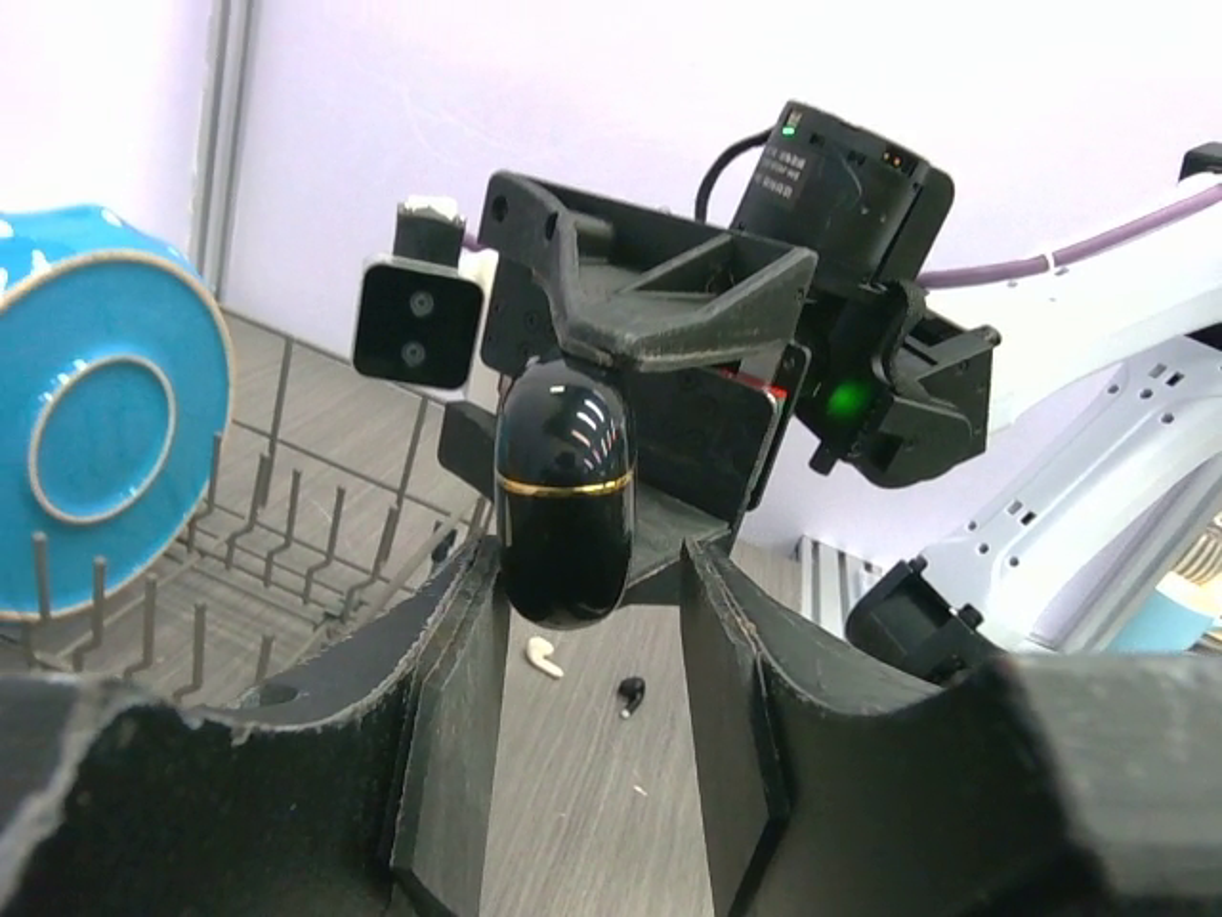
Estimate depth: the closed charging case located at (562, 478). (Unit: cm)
11.4

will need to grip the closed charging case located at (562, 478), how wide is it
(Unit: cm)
2.2

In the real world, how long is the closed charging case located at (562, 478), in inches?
1.7

